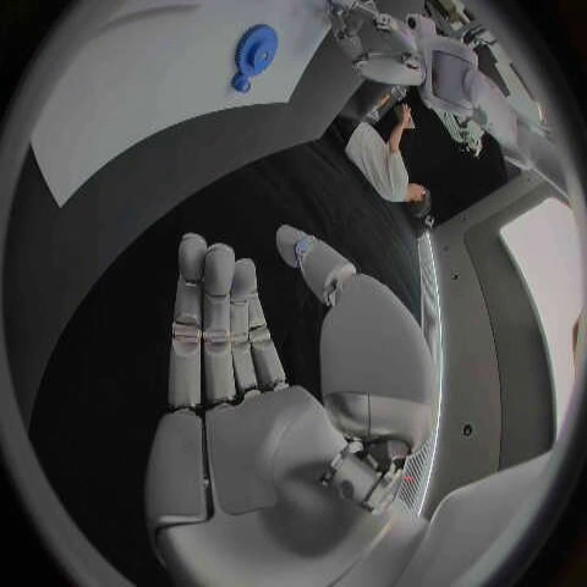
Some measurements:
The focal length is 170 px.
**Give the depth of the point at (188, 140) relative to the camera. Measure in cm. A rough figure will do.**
17 centimetres

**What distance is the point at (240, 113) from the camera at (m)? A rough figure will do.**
0.21 metres

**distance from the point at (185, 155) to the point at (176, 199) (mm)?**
84 millimetres

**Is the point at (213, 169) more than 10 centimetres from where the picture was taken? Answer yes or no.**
Yes

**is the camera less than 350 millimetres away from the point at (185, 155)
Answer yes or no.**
Yes

